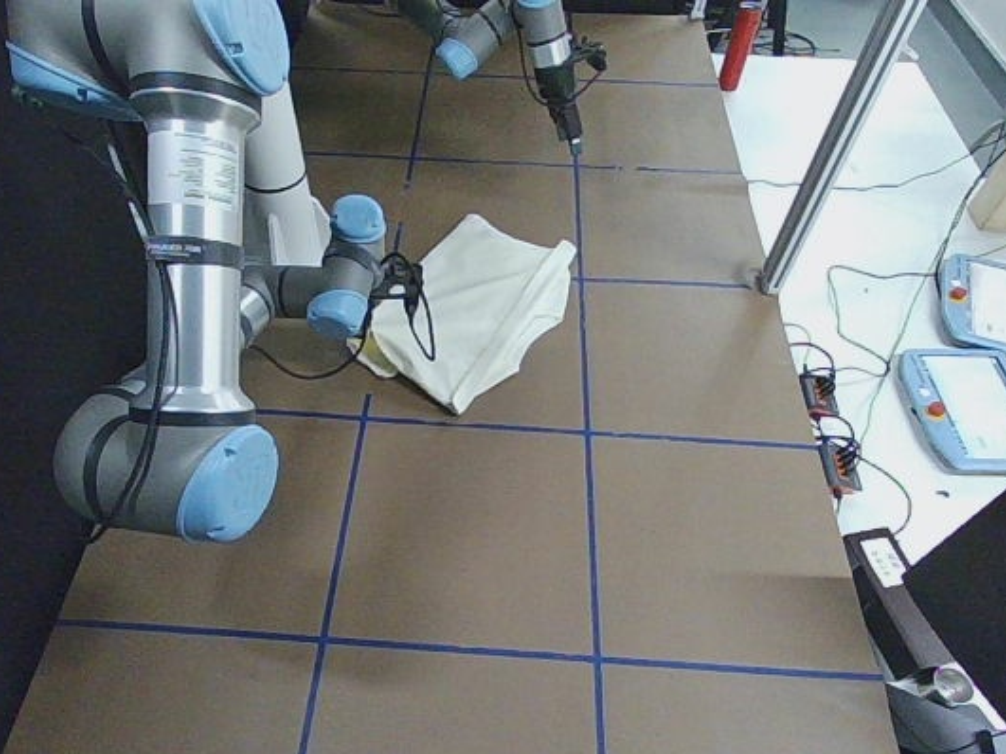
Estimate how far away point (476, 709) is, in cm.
96.5
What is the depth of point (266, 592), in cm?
105.9
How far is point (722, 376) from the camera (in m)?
1.311
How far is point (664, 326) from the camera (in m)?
1.387
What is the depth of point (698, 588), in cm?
106.6
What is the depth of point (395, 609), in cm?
104.8
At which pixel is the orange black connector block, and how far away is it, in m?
(819, 391), 1.374 m
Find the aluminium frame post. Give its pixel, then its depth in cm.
(823, 188), 122.5 cm
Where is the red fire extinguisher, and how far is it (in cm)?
(743, 31), 195.7 cm
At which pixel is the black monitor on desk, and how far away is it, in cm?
(991, 590), 87.4 cm
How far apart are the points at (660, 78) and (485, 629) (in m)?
1.658
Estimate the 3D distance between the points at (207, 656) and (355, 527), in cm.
28.5
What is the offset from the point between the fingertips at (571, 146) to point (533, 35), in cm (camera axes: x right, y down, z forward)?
-9.6, -13.5, -16.6
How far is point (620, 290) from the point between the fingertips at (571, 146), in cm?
31.6
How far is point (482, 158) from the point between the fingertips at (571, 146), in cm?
32.3
